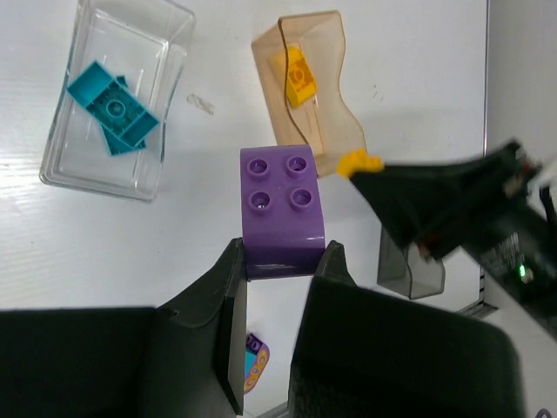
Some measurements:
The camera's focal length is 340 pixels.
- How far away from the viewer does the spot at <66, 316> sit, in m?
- Roughly 0.035 m
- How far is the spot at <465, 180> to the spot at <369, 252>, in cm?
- Roughly 28.3 cm
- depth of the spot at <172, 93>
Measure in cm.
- Roughly 33.4 cm
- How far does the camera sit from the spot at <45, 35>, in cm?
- Roughly 27.5 cm
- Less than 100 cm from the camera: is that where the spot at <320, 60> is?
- Yes
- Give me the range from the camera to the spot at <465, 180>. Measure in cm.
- Roughly 23.6 cm
